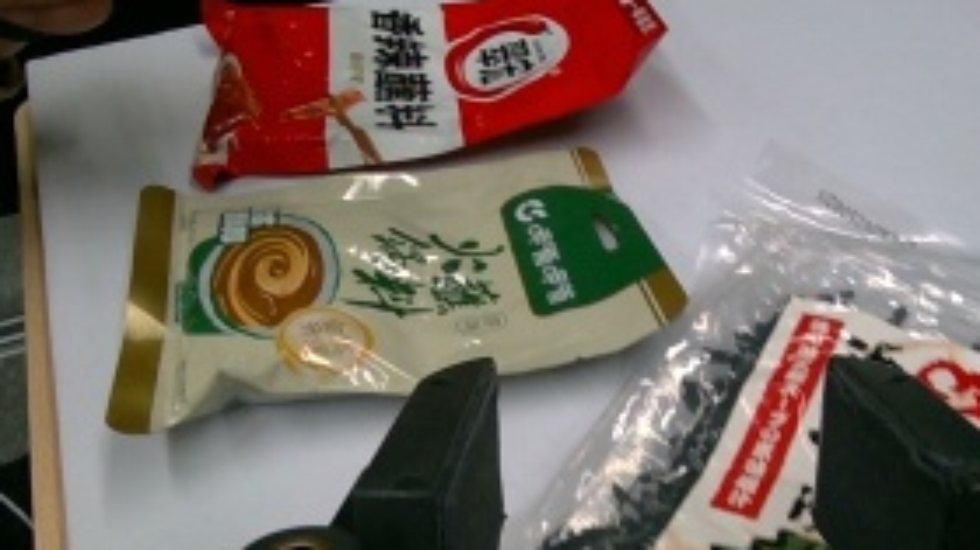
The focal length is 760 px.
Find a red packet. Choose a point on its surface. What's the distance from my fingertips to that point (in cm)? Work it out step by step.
Where the fingertips would meet: pixel (657, 405), depth ~ 11.2 cm
Red packet: pixel (365, 82), depth ~ 35.9 cm
Ahead = object depth - fingertip depth = 35.9 - 11.2 = 24.7 cm
Right of the fingertips ~ -11.8 cm
Down from the fingertips ~ -13.8 cm
Distance = sqrt(ahead**2 + right**2 + down**2) = sqrt(24.7**2 + (-11.8)**2 + (-13.8)**2) = 30.7 cm
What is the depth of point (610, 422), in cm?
23.3
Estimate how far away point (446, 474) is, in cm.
7.3
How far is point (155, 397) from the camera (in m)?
0.226
